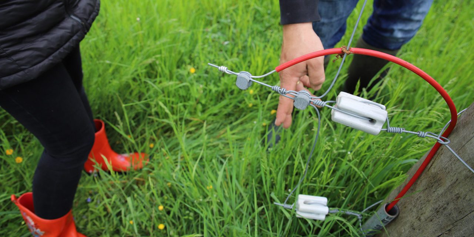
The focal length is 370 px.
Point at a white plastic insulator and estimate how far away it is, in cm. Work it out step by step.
Position in the image: (360, 111)
Edges: (335, 104), (384, 123)
Size in the image = √((384 - 335)² + (123 - 104)²) = 53 px
Physical size ≈ 9.1 cm
Depth = focal length × physical size / size in the image = 370 × 9.1 / 53 = 63.5 cm
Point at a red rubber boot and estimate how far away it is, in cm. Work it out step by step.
Position in the image: (111, 155)
Edges: (92, 146), (142, 167)
Size in the image = √((142 - 92)² + (167 - 146)²) = 54 px
Physical size ≈ 18.5 cm
Depth = focal length × physical size / size in the image = 370 × 18.5 / 54 = 126.8 cm
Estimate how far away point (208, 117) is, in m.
1.411
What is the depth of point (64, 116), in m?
0.866
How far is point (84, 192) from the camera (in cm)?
120.6
